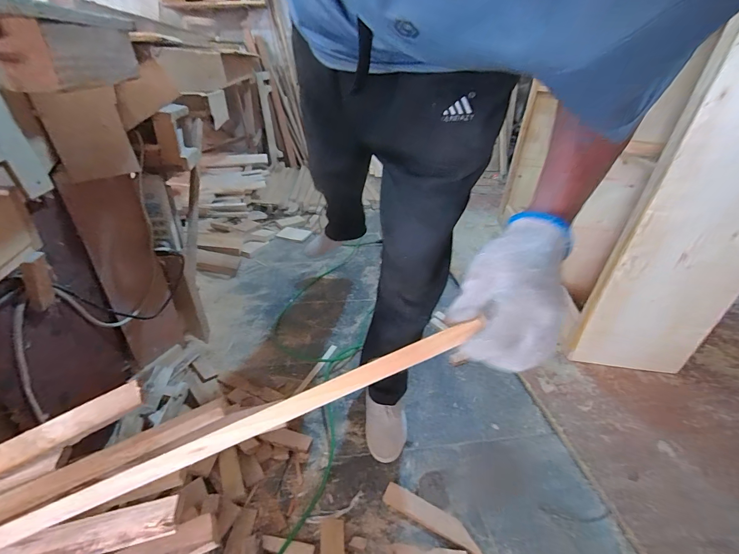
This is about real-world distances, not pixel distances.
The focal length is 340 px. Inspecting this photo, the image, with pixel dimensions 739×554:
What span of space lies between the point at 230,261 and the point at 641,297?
4.392ft

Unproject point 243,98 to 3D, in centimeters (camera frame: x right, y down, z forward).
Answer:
(-88.0, -124.7, 236.1)

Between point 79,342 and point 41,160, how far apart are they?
1.135 feet

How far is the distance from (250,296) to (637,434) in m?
1.203

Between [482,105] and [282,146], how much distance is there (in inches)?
93.29

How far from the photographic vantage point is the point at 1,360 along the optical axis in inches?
20.15

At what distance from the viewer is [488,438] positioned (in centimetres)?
83.4

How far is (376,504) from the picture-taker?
69.5 cm

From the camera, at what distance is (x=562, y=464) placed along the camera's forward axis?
0.762m

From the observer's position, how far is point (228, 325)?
1114 mm

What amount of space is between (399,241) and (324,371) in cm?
55.5

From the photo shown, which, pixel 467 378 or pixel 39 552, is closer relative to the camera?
pixel 39 552

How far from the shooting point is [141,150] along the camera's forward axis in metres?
0.719

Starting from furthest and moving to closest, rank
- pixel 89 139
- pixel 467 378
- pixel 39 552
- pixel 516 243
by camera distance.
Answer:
pixel 467 378
pixel 89 139
pixel 39 552
pixel 516 243

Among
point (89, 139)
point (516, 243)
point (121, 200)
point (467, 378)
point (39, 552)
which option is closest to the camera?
point (516, 243)

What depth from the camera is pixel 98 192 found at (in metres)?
0.700

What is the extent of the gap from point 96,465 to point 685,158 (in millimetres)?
1148

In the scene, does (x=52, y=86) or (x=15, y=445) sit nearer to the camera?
(x=52, y=86)

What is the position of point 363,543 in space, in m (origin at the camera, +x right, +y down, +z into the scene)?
(-0.012, 0.492, 0.623)

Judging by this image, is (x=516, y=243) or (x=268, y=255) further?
(x=268, y=255)

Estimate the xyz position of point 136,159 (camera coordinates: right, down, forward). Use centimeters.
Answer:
(-48.9, -24.8, 71.1)

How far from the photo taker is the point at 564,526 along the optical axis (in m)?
0.673

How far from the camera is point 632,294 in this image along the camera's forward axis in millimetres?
878
